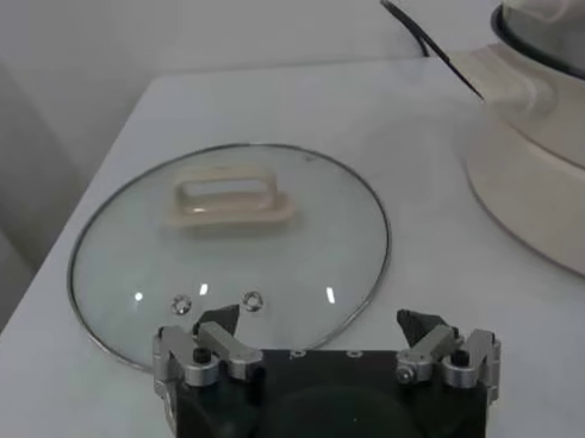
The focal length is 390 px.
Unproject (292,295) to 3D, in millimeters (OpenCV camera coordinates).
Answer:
(0, 57, 292)

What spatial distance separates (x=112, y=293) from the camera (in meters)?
0.304

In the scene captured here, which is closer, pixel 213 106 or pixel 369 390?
pixel 369 390

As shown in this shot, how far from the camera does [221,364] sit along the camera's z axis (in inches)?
5.90

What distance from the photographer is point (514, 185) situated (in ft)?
0.991

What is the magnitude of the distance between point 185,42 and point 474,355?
23.19 inches

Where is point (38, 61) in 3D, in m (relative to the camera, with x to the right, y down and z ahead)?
(-0.382, -0.237, 0.591)

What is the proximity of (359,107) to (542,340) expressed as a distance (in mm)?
344

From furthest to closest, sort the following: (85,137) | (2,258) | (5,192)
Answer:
1. (5,192)
2. (85,137)
3. (2,258)

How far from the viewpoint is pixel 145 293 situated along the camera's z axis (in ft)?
0.990

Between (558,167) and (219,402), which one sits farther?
(558,167)

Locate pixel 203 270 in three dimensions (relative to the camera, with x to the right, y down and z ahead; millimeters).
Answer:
(-71, 41, 314)

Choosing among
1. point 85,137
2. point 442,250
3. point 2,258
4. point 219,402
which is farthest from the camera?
point 85,137

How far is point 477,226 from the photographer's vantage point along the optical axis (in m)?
0.338

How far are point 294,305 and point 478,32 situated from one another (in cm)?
56.7

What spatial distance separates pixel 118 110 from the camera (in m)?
0.650

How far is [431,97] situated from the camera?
517mm

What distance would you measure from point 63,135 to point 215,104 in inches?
12.46

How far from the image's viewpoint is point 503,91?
0.251 meters

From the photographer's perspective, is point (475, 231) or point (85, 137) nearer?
point (475, 231)

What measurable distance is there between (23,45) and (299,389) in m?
0.669

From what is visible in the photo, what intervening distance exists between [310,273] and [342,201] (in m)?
0.087

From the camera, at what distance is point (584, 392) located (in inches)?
9.14
